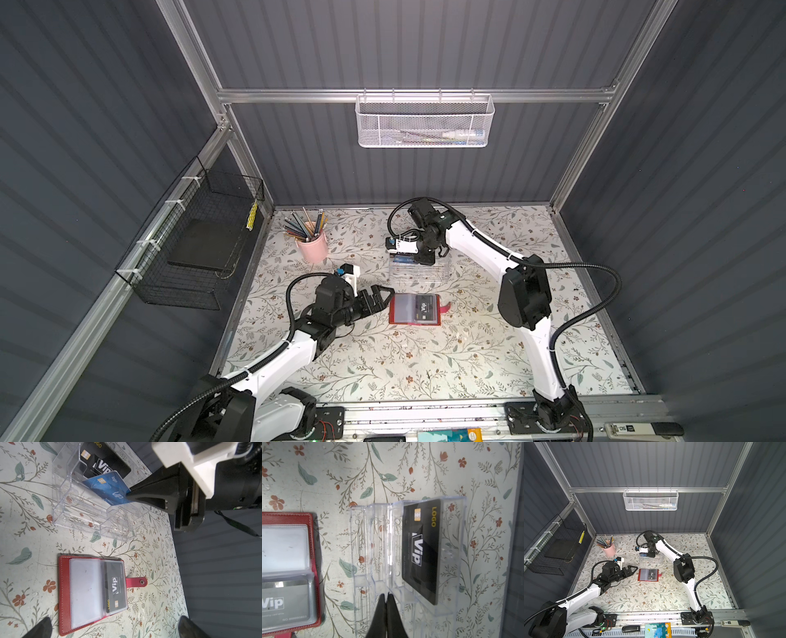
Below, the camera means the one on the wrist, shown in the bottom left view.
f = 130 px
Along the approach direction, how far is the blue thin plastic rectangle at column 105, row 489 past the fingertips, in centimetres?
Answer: 14.7 cm
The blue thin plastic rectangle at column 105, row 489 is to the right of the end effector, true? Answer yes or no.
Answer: No
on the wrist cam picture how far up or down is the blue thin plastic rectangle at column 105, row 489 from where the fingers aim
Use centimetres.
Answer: 7.9 cm up
